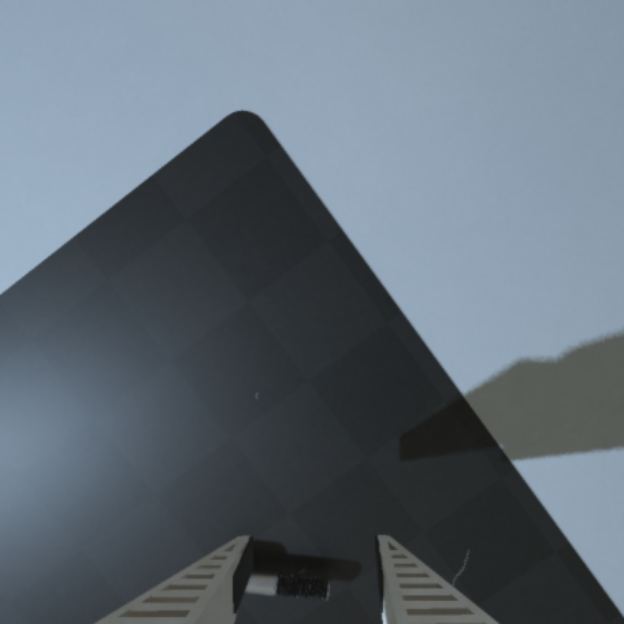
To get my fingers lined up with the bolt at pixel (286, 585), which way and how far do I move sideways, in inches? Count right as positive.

-0.6

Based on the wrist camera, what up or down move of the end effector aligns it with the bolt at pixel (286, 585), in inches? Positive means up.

-1.5

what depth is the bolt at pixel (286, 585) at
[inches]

7.4

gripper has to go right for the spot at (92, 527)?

nope

